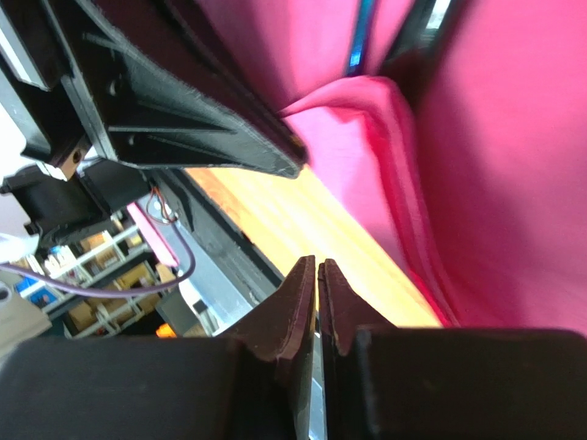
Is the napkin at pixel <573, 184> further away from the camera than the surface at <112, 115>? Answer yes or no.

No

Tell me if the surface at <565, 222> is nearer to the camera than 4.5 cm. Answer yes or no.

No

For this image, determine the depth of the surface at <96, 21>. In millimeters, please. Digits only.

116

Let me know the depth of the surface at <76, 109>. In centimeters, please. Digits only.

15.1

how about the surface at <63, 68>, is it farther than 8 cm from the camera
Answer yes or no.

Yes

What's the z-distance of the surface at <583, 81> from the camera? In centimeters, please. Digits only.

7.7

